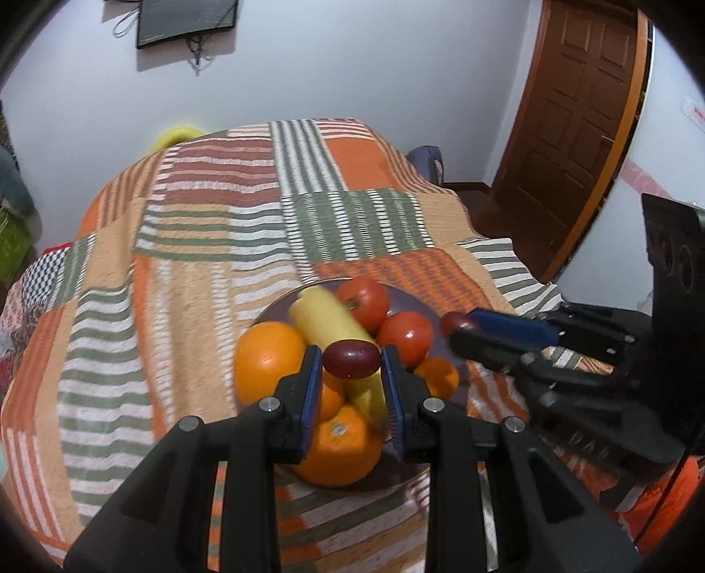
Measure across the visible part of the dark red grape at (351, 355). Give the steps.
Real size ≈ 1.8 cm
Endpoints: (351, 339), (351, 379)
Apparent size = 379 − 339 = 40 px
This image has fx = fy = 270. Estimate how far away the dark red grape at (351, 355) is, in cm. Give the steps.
Distance from the camera = focal length × real size ÷ apparent size = 270 × 1.8 ÷ 40 = 12.2 cm
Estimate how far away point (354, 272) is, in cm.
31.3
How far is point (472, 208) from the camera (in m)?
1.754
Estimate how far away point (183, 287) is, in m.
0.243
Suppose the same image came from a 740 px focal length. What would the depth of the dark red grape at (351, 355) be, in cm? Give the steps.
Distance from the camera = focal length × real size ÷ apparent size = 740 × 1.8 ÷ 40 = 33.3 cm
